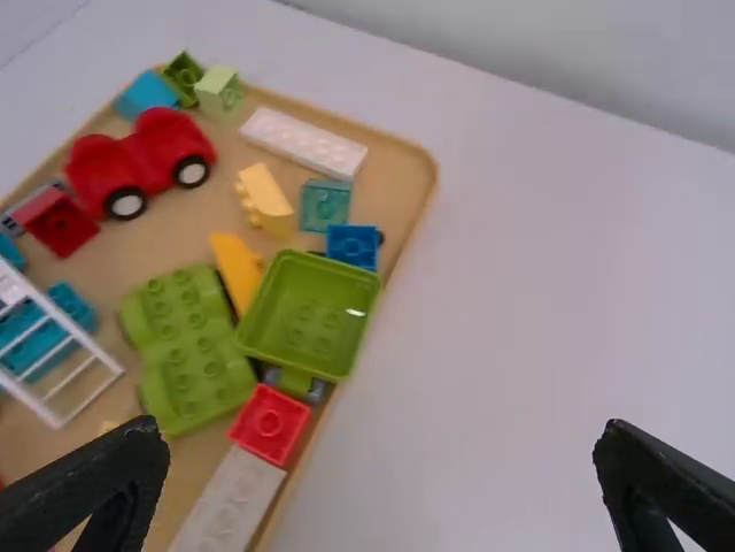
Q1. Suppose a light puff of air blows the light yellow brick @ 265,201 slightly toward the camera's right. Do the light yellow brick @ 265,201 and the red car end up further apart or closer together?
A1. further apart

Q2. If the image were mistakenly rotated a full 360 degrees, which side of centre would the red car land on, right or left?
A2. left

